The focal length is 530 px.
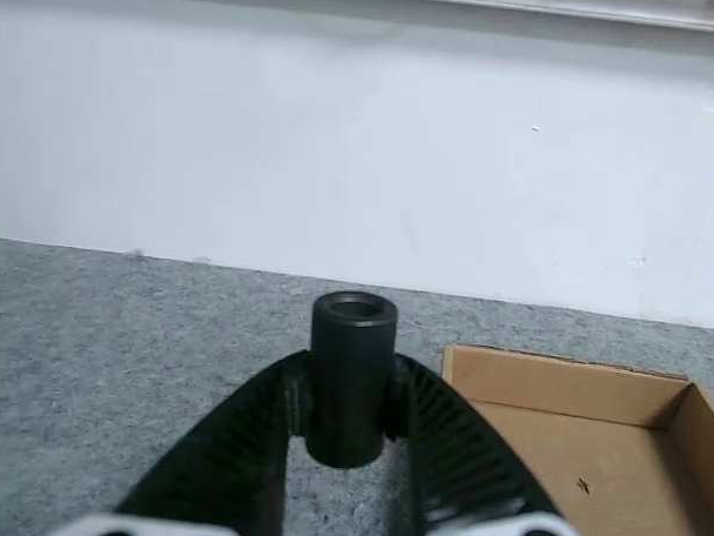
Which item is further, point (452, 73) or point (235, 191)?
point (235, 191)

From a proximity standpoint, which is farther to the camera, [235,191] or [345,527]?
[235,191]

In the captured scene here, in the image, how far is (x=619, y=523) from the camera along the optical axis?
264mm

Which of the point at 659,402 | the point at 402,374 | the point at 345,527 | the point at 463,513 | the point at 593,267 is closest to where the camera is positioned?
the point at 463,513

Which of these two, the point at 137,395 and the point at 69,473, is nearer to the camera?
the point at 69,473

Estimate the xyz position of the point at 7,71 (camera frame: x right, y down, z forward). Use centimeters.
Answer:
(-28.4, -16.0, 43.9)

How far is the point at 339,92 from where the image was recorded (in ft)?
1.372

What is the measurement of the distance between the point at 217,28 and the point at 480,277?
29.6cm

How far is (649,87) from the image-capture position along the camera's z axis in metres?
0.391

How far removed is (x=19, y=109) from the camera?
17.82 inches

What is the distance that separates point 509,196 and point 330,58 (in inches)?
7.15

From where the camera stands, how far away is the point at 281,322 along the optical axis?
41.4 cm

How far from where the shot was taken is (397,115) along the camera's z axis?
0.421 meters

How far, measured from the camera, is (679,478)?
294 millimetres

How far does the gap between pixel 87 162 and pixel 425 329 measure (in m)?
0.322

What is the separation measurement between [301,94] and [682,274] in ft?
1.170

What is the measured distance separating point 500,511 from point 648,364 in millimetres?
385

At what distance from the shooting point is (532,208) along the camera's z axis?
1.446ft

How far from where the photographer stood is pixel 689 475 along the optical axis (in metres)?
0.296

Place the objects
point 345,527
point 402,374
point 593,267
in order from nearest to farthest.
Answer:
point 402,374, point 345,527, point 593,267

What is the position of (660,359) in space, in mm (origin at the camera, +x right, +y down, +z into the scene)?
(239, 72, 410)

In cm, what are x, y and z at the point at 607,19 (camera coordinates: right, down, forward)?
(17.4, -17.3, 36.3)

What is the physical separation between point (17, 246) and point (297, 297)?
0.876ft
